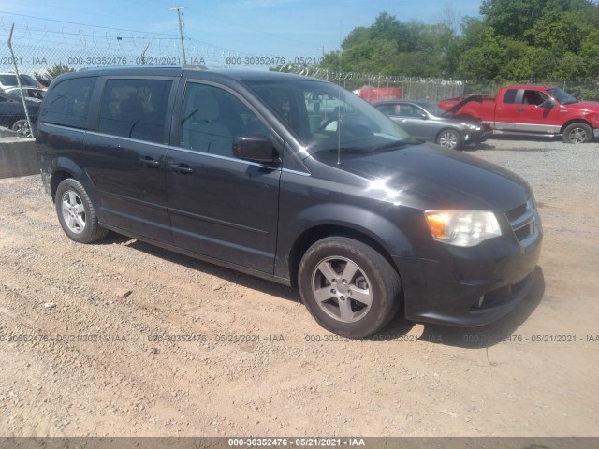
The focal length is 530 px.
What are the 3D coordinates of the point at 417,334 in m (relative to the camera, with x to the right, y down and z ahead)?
(0.87, 0.80, 3.87)

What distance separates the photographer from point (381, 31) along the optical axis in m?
67.3

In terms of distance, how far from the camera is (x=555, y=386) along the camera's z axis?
322cm

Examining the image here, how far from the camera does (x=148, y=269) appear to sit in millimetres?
5168

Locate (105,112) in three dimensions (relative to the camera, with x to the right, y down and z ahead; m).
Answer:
(-1.91, -1.10, 5.21)

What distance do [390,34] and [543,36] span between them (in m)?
30.6

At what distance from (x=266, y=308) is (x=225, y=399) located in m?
1.26

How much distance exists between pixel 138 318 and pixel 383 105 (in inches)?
490

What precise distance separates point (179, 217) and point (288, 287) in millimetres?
1142

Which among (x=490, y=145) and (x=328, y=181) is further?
(x=490, y=145)

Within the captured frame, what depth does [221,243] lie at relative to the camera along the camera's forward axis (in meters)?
4.37

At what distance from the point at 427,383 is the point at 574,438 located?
84cm

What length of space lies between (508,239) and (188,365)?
227 cm

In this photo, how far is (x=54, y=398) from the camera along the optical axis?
123 inches

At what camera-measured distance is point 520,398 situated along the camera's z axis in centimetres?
312

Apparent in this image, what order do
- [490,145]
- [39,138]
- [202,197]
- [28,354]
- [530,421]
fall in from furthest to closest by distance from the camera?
[490,145], [39,138], [202,197], [28,354], [530,421]

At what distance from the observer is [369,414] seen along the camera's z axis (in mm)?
2990

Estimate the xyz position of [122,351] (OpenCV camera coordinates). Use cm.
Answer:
(-123, 88, 368)

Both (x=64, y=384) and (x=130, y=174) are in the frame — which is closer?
(x=64, y=384)

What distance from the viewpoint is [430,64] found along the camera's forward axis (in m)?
47.3

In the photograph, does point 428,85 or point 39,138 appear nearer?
point 39,138

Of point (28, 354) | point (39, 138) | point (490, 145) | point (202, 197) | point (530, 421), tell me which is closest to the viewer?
point (530, 421)

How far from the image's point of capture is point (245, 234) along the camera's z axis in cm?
419
